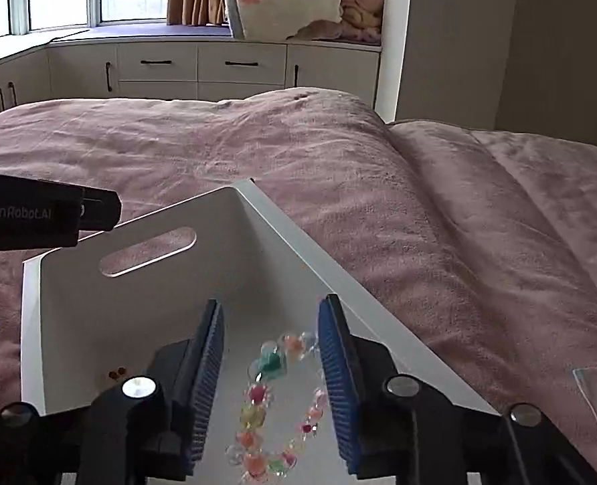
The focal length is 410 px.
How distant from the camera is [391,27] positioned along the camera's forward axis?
1310 mm

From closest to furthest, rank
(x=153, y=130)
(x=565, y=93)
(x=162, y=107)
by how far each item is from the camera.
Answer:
1. (x=153, y=130)
2. (x=162, y=107)
3. (x=565, y=93)

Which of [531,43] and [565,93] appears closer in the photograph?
[531,43]

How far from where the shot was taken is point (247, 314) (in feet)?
1.106

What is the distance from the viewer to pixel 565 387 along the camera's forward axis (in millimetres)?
260

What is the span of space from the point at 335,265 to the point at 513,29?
146.7cm

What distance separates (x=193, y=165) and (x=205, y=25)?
1575mm

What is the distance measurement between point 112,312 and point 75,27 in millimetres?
2281

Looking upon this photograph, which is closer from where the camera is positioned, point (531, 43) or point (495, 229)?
point (495, 229)

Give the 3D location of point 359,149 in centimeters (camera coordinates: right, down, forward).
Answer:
(7.8, -11.6, 50.6)

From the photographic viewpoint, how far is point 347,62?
1.506m

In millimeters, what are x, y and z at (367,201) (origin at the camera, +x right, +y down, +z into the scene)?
(69, -40, 404)

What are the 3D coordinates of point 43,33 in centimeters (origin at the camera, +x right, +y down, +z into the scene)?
(-142.4, -114.7, 175.2)

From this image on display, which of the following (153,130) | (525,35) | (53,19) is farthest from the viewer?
(53,19)

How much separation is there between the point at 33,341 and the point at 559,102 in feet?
5.827

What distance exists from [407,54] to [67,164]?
1077 millimetres

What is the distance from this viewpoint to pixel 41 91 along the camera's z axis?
1435 millimetres

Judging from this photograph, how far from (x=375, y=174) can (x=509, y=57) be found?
122.1cm

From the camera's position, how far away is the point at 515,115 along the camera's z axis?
1.386 m

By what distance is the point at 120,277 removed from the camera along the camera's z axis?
0.968 feet

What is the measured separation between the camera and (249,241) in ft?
1.034

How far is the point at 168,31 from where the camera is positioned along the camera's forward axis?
157.1cm

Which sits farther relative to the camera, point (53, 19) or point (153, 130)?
point (53, 19)
